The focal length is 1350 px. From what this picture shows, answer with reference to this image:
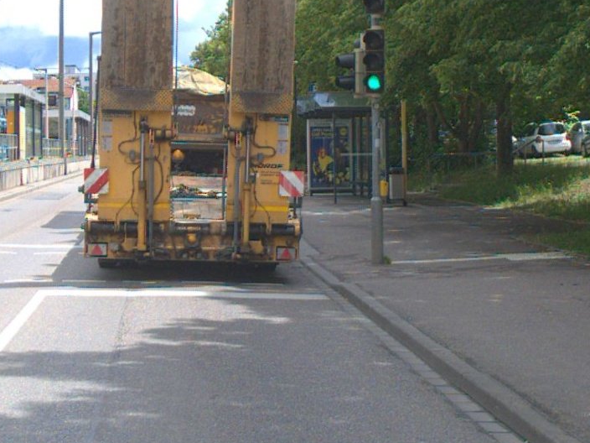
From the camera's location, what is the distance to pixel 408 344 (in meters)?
11.0

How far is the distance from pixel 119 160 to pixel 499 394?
7749 mm

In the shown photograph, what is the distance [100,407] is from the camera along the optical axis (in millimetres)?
8003

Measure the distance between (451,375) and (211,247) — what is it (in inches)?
244

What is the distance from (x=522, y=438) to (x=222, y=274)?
9335 millimetres

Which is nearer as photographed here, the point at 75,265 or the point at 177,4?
the point at 177,4

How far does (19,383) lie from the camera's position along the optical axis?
8.78 meters

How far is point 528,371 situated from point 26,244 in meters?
13.3

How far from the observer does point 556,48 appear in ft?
58.7

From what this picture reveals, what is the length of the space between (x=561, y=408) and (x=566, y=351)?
199 centimetres

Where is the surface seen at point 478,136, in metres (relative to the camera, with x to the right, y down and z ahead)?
(5.95, -2.66, 44.67)

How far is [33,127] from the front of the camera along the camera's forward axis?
2150 inches

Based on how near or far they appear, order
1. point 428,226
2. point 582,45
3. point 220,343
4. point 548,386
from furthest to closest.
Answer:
point 428,226
point 582,45
point 220,343
point 548,386

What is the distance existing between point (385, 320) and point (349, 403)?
13.4ft

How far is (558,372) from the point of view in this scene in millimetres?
9011

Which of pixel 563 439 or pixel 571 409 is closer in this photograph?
pixel 563 439

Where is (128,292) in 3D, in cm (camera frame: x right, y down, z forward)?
(-177, 72, 1438)

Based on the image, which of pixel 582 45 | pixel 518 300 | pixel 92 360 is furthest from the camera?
pixel 582 45

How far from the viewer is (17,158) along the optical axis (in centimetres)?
4888

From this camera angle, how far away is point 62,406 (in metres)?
8.10

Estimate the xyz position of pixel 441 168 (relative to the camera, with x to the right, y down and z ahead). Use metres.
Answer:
(4.86, -1.71, 45.61)

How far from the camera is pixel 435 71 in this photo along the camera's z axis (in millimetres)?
20963
